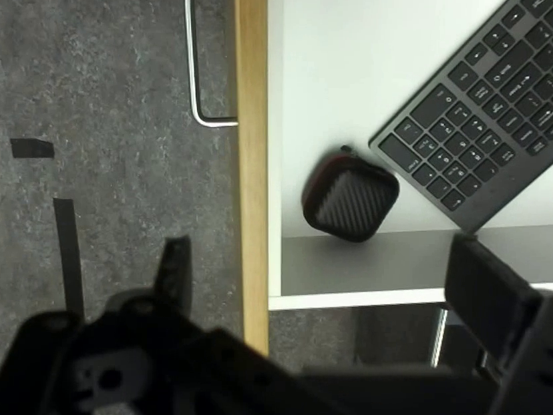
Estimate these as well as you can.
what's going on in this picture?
a robot gripper is over an open white drawer with a wooden front, which holds a dark keyboard and a small black ribbed case, with a grey floor beside it.
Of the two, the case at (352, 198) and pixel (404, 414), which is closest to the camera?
That's pixel (404, 414).
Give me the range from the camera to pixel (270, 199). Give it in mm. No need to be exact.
Maybe 333 millimetres.
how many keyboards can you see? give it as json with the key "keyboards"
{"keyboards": 1}
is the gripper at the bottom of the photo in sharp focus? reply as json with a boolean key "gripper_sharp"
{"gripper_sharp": false}
